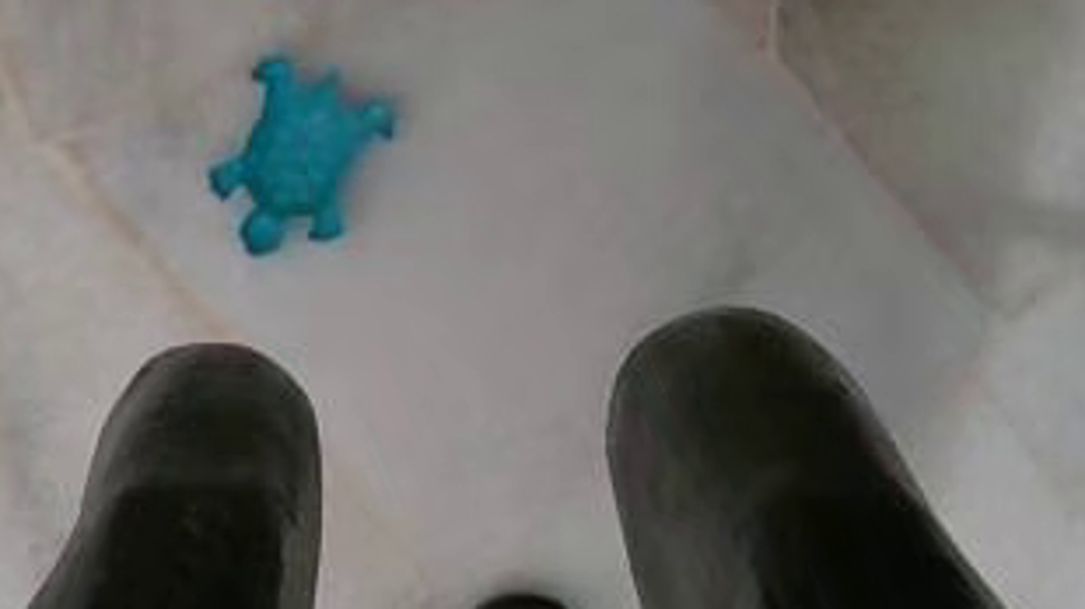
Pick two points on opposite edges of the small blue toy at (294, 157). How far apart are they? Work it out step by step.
True span ≈ 9.2 cm
Edge pixels: (249, 245), (338, 74)
Span in the image = √((338 − 249)² + (245 − 74)²) = 193 px
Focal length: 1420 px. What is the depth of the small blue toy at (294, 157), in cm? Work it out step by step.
Depth = focal length × true span ÷ span in the image = 1420 × 9.2 ÷ 193 = 67.7 cm
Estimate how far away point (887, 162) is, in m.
0.682
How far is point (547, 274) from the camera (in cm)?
67.0
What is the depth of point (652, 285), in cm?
67.3
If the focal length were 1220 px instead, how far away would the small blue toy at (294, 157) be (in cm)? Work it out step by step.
Depth = focal length × true span ÷ span in the image = 1220 × 9.2 ÷ 193 = 58.2 cm
